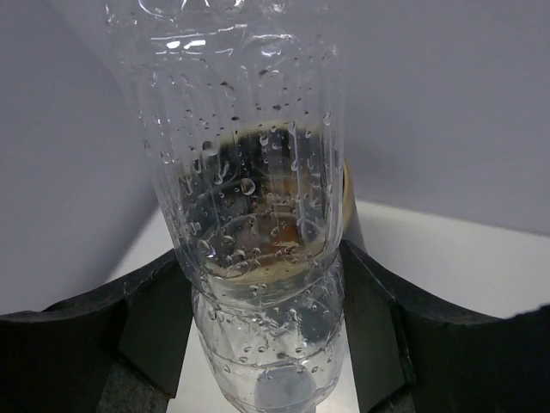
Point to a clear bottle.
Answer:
[249,155]

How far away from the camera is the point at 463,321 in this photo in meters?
0.061

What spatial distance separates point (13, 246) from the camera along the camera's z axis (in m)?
0.596

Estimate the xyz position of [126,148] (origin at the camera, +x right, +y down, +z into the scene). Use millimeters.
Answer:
(-351, -125, 756)

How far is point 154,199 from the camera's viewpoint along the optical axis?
849 millimetres

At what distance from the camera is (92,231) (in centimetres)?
72.2

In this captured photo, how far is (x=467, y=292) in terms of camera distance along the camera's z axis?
512mm

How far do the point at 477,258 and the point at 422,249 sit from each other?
0.272 feet

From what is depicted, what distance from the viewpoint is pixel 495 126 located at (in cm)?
40.4

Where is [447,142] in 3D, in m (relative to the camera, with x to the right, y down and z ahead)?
(0.224, -0.084, 0.455)

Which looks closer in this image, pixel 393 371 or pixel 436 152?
pixel 393 371

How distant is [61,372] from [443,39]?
1.350 feet

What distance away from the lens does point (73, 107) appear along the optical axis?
64.0cm

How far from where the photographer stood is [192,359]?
1.899 feet

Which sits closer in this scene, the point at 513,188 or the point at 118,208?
the point at 513,188

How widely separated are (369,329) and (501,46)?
362 millimetres

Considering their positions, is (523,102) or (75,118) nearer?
(523,102)

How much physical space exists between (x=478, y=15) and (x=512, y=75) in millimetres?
77
